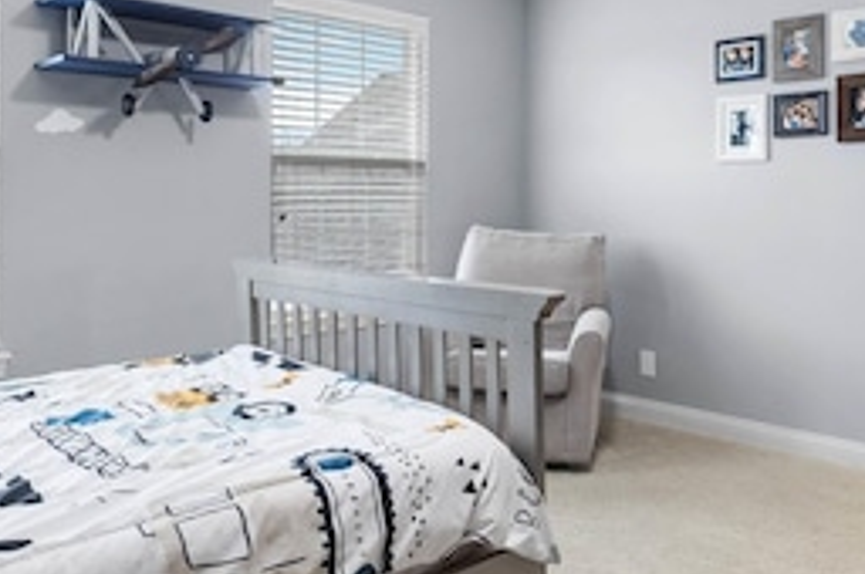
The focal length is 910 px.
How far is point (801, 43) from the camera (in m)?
3.870
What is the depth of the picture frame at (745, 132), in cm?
407.8
